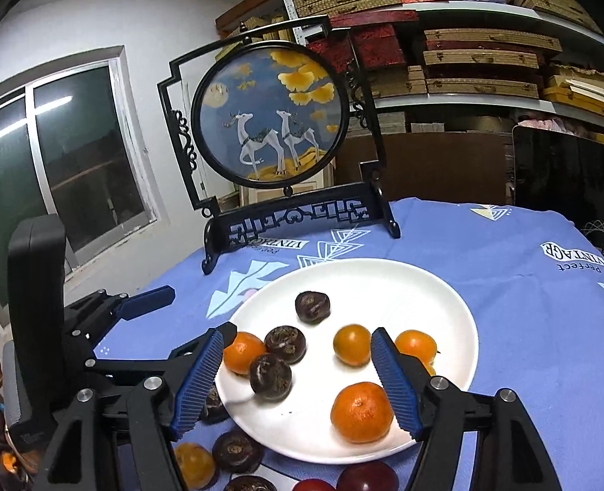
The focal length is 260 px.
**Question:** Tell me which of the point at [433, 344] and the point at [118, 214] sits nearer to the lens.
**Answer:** the point at [433, 344]

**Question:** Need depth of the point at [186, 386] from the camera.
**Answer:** 0.071 metres

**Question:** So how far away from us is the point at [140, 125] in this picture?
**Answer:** 1.059 metres

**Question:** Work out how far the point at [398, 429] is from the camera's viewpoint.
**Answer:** 0.144 metres

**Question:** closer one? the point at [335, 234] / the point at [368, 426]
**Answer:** the point at [368, 426]

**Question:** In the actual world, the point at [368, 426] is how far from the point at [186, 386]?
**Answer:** 0.123 metres

